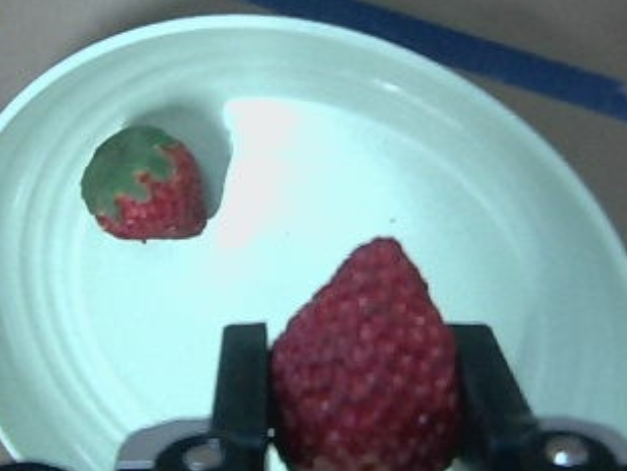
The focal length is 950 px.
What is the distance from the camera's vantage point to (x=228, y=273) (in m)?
0.277

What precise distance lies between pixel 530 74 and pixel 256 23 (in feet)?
0.230

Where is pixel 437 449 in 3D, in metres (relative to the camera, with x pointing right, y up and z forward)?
(0.017, -0.029, 0.135)

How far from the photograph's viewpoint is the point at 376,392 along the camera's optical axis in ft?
0.434

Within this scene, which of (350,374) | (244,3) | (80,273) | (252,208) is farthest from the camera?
(80,273)

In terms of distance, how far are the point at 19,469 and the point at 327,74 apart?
0.145 meters

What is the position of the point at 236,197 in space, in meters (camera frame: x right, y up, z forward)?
(-0.022, 0.011, 0.265)

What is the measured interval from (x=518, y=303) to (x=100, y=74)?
0.125 metres

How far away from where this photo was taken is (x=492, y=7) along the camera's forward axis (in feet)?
0.752

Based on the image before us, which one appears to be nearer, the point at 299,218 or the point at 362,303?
the point at 362,303

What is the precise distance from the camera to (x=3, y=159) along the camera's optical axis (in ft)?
0.848

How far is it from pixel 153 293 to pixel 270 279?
0.124 feet

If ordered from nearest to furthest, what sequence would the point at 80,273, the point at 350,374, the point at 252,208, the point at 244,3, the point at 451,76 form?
the point at 350,374 < the point at 451,76 < the point at 244,3 < the point at 252,208 < the point at 80,273

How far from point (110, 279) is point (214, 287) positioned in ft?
0.106

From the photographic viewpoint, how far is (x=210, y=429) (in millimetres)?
122

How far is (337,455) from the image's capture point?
13.4cm

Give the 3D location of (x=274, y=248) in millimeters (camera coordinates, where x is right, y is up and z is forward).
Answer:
(-11, -4, 270)

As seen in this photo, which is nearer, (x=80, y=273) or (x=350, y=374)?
(x=350, y=374)

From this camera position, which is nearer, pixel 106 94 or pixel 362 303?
pixel 362 303

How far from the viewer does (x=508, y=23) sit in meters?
0.230

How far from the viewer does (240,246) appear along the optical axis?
272 millimetres

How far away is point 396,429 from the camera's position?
0.132 meters

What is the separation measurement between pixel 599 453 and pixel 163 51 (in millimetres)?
156
